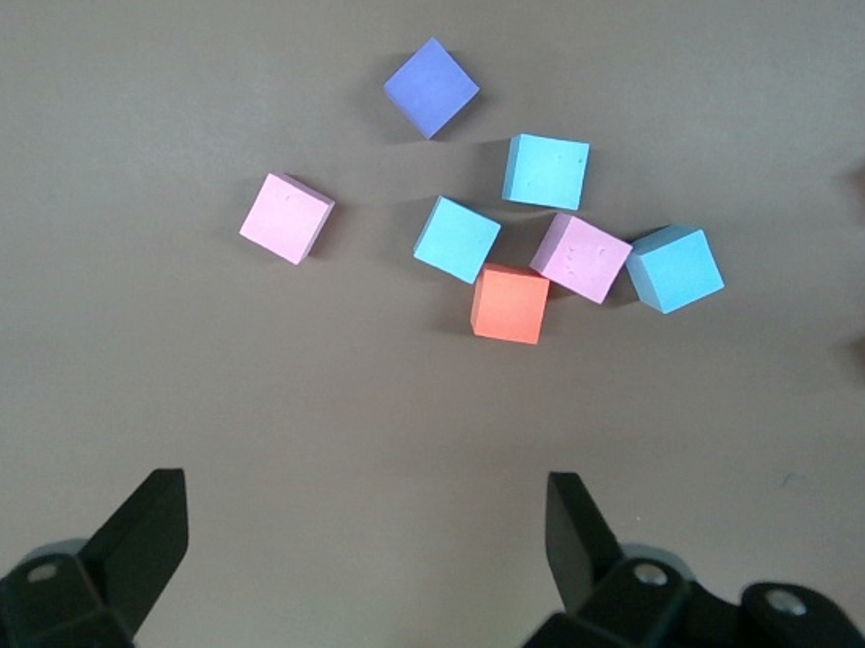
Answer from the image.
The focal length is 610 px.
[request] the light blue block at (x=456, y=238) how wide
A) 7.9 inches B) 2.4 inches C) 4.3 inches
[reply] B)
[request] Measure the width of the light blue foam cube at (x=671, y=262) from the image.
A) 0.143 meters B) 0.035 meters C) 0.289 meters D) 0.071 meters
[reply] D)
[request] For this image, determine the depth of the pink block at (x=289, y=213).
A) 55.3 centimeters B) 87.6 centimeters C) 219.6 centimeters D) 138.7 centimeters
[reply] A)
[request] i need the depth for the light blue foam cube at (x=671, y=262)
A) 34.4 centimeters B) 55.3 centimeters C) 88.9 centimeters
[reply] B)
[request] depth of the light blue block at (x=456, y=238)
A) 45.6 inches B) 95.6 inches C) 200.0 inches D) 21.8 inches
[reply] D)
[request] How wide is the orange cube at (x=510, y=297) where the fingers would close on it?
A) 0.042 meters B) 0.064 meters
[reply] B)
